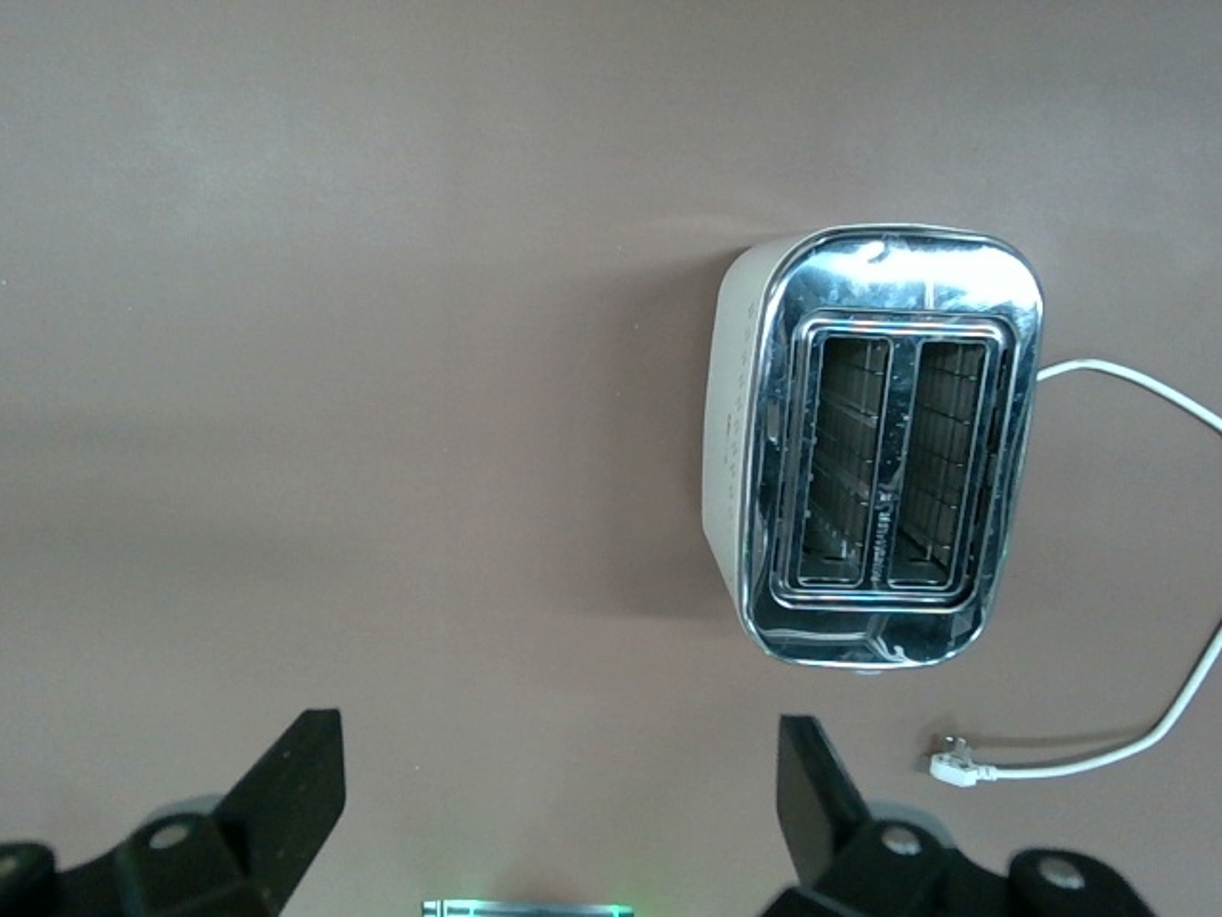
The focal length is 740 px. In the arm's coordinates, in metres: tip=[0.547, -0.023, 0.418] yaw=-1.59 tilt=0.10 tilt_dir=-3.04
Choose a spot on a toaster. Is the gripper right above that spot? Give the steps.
Toaster: pixel (871, 367)
Going straight down, the gripper lands at: (589, 422)
Error right in the picture ~ 0.156 m
Error up in the picture ~ 0.055 m
Picture right, in the arm's axes = (cos(yaw), sin(yaw)) = (cos(-1.59), sin(-1.59)) = (-0.019, -1.000)
Picture up, in the arm's axes = (-sin(yaw), cos(yaw)) = (1.000, -0.019)
Move = error right * picture right + error up * picture up = 0.156 * (-0.019, -1.000) + 0.055 * (1.000, -0.019) = (0.052, -0.157) m
Target = tip + move = (0.547, -0.023) + (0.052, -0.157) = (0.599, -0.180) m
Distance to move = sqrt(0.052**2 + (-0.157)**2) = 0.165 m
Lined up (within 0.02 m)? 0.165 >= 0.02, so no
